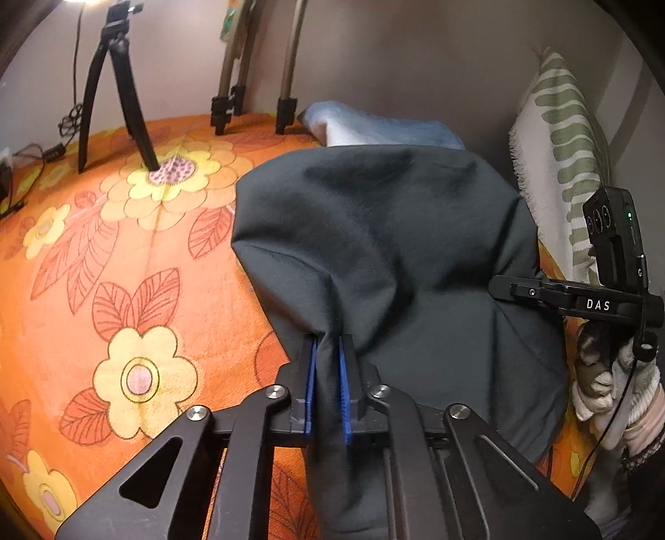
Check which of the spot at pixel (430,160) and the spot at pixel (278,304) is farther from the camera.
the spot at pixel (430,160)

Can you tell how far the spot at pixel (488,384) is from the camera (meters)?
0.116 m

Is the spot at pixel (239,213) more than 0.33 m from where the picture was taken? (Y/N)
N

How far from the camera would you say the spot at pixel (142,100) is (meters)?
0.236 m

How far back from the lens is the spot at pixel (522,136) (meters)?
0.367 m

Along the viewing direction, how far away is the spot at pixel (368,247) (meters)?
0.135 m

